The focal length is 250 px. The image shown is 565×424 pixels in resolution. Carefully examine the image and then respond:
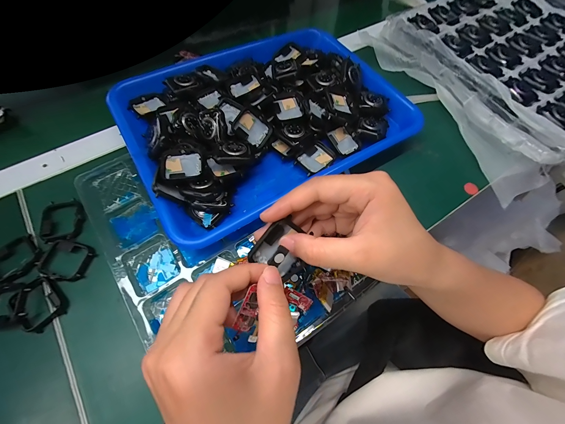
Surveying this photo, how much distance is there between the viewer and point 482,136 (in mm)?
338

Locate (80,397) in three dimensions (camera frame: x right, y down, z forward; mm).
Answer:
(-168, 155, 210)

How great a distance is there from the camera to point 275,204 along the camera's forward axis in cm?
16.8

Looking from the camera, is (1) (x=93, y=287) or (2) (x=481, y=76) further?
(2) (x=481, y=76)

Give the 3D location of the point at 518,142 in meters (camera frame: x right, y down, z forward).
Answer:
(0.289, -0.085, 0.307)

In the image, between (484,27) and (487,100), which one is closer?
(487,100)

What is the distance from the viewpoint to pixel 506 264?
0.628 metres

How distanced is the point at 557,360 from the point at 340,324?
0.916 feet

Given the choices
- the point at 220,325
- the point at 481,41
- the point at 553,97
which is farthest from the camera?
the point at 481,41

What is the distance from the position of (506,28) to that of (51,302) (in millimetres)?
660

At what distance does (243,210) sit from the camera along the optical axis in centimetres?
27.0

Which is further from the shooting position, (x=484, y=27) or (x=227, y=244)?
(x=484, y=27)

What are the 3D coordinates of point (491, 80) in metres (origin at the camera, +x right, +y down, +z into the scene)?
(0.261, -0.164, 0.314)

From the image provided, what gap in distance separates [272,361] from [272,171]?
0.686 ft

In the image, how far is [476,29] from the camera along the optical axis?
14.37 inches

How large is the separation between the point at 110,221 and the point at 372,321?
0.356m

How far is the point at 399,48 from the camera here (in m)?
0.402

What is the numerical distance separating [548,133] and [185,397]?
428mm

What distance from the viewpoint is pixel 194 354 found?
110mm

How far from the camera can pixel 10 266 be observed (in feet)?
0.820

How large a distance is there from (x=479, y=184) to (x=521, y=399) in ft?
0.745

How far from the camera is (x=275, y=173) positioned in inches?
11.60

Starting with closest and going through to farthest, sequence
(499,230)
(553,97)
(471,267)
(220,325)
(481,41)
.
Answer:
(220,325) → (471,267) → (553,97) → (481,41) → (499,230)
